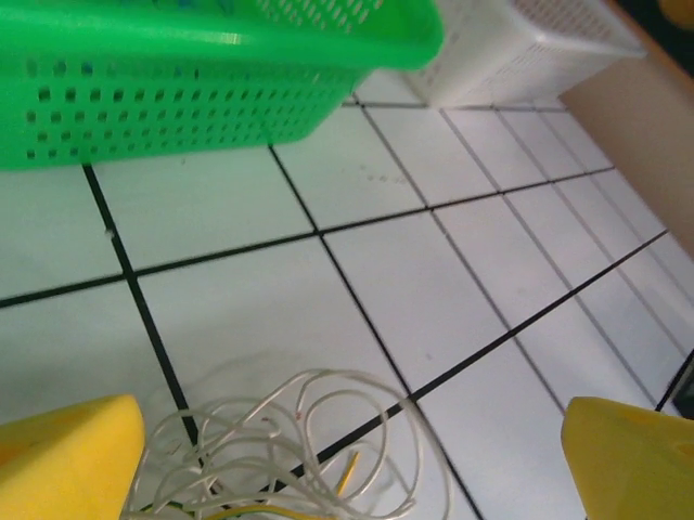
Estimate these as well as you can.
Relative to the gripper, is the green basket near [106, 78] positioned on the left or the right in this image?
left

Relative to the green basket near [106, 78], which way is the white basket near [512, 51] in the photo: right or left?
right

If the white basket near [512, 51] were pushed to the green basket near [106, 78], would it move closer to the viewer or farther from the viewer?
closer

